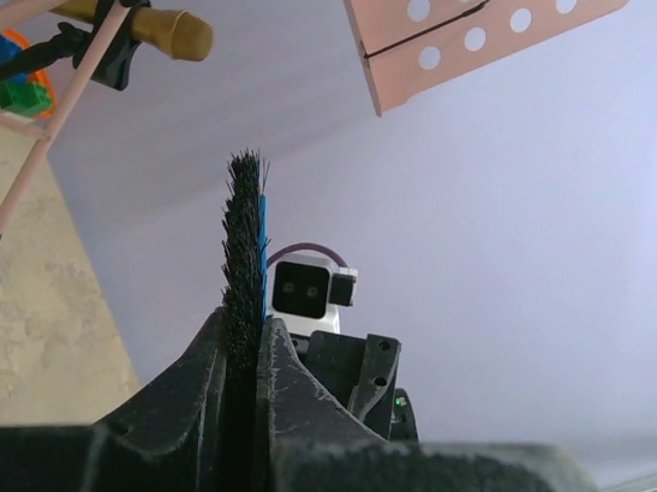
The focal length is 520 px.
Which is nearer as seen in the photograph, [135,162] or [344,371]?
[344,371]

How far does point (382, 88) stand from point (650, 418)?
704 mm

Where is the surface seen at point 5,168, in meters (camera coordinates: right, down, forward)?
(-0.407, -0.098, 0.608)

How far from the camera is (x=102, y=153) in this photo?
0.742m

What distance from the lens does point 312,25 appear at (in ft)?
2.394

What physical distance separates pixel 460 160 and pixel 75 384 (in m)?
0.602

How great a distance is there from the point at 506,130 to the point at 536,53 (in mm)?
114

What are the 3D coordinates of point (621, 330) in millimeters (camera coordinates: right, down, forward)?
(434, 126, 813)

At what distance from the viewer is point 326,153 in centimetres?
75.5

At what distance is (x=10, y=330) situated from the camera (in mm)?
515

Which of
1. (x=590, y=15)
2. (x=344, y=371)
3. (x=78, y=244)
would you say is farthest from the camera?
(x=78, y=244)

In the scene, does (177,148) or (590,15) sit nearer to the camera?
(590,15)

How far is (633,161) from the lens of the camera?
0.787m

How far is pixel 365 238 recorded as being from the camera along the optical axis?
774 millimetres

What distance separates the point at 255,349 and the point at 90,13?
504 millimetres

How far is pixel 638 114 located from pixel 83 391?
848 mm

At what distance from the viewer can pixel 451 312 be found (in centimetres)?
79.6

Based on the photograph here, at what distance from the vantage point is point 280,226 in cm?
76.6

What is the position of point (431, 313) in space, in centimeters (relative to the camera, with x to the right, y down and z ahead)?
(15.2, 10.2, 79.5)

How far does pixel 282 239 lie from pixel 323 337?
1.383 ft

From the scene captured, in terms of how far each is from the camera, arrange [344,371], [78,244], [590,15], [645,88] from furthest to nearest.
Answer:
[645,88] → [78,244] → [590,15] → [344,371]

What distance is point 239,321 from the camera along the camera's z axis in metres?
0.122
